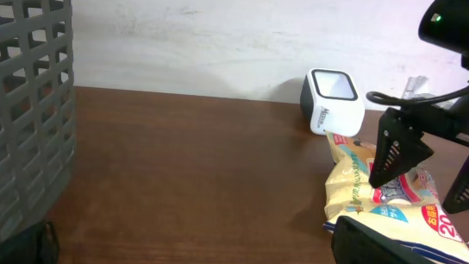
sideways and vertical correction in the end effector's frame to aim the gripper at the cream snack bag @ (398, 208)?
right: 8.1 inches / down: 4.7 inches
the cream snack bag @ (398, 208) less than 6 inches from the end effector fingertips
no
